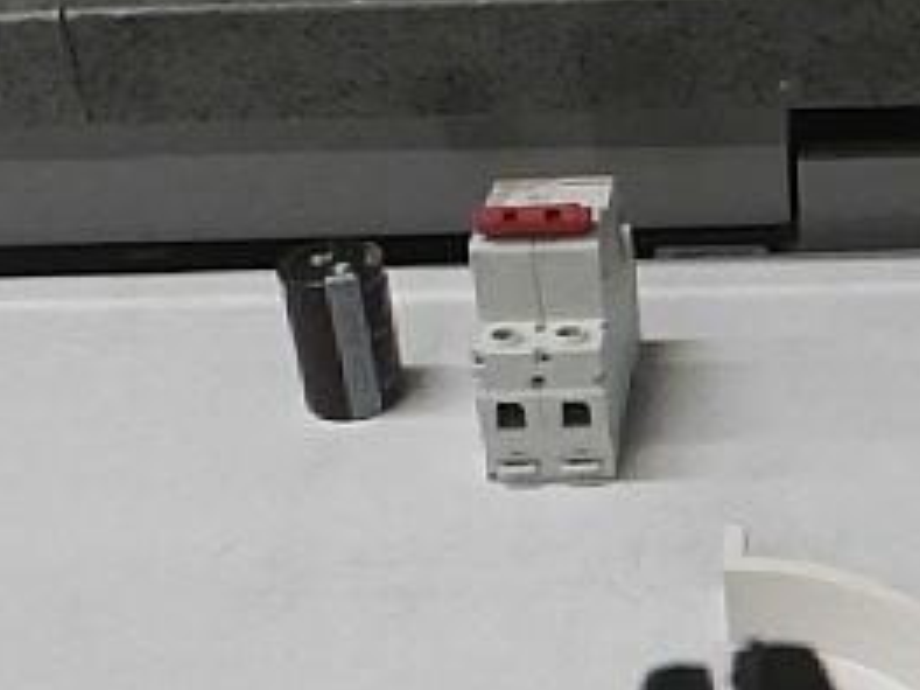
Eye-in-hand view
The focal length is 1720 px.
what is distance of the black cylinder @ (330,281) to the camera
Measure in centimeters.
48.7 centimeters
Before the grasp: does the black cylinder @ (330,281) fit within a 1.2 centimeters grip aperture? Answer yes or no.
no
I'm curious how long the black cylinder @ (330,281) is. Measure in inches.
2.0 inches
